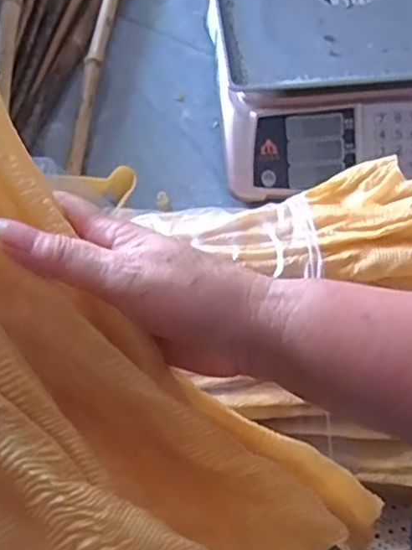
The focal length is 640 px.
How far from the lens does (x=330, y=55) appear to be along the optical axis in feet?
2.84

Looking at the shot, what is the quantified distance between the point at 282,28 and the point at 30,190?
2.204ft

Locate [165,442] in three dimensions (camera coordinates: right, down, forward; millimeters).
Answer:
(-20, 84, 311)

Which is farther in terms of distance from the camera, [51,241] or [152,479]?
[152,479]

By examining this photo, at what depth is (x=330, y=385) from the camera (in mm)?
289

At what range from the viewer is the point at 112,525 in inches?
10.75

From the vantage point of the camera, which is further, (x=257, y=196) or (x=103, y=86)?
(x=103, y=86)

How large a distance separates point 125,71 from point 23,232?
734 mm

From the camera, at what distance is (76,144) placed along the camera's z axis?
884 millimetres

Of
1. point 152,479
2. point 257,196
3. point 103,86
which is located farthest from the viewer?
point 103,86

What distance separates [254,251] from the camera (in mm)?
641

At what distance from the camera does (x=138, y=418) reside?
30.8 cm

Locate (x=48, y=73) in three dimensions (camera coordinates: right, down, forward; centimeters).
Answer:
(-22.3, -27.8, 93.9)

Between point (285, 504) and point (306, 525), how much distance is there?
1.6cm

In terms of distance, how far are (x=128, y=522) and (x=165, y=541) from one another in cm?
1.9

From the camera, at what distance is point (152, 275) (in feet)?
0.94

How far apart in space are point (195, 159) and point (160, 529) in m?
0.70

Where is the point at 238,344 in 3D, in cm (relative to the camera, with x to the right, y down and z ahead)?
(1.5, 3.3, 29.6)

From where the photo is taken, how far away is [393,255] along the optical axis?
0.64 m

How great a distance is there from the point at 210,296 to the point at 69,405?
0.09 meters

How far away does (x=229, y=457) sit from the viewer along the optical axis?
30.9 cm

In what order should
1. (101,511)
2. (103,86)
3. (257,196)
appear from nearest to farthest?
1. (101,511)
2. (257,196)
3. (103,86)

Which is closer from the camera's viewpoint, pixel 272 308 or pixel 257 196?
pixel 272 308
